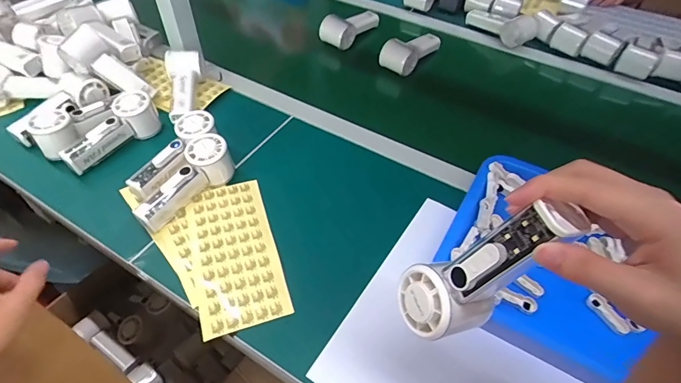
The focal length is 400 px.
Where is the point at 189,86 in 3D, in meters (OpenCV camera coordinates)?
(-0.262, -0.181, 0.695)

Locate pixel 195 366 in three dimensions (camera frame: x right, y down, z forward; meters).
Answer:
(-0.296, 0.359, 0.822)

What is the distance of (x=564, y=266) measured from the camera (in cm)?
23.6

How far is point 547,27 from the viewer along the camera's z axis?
910 mm

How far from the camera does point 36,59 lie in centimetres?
70.4

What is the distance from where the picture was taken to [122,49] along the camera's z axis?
70.0 cm

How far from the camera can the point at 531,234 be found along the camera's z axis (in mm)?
253

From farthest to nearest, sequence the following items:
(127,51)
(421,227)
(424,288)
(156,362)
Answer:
(156,362) → (127,51) → (421,227) → (424,288)

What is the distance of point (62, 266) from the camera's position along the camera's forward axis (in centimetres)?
94.7

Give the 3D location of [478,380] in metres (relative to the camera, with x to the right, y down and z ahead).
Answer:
(0.150, 0.205, 0.437)

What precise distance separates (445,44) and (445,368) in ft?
2.709

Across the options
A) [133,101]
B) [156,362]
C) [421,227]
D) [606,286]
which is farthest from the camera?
[156,362]

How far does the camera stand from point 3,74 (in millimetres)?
700

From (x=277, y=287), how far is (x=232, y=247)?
3.26 inches

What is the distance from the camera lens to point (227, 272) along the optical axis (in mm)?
497

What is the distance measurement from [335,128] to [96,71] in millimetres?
410

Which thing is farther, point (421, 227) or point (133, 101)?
point (133, 101)

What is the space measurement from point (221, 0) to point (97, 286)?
5.333 ft

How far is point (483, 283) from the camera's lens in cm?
28.6

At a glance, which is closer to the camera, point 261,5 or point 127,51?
point 127,51

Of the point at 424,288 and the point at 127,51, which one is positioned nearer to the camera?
the point at 424,288

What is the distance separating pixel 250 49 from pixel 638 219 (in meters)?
2.178

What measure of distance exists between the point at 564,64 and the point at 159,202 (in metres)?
0.866
